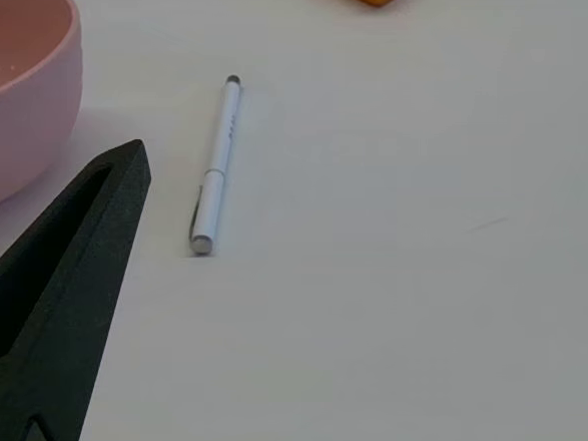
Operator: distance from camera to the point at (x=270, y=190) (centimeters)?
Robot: 29.9 centimeters
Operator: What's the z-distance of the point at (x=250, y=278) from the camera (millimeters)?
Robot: 258 millimeters
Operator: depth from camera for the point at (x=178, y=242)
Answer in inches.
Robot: 10.9 inches
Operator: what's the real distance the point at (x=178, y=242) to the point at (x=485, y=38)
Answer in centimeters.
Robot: 24.9 centimeters
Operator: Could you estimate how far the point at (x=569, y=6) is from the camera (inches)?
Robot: 17.3 inches
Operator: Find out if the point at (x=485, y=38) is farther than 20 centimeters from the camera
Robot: yes
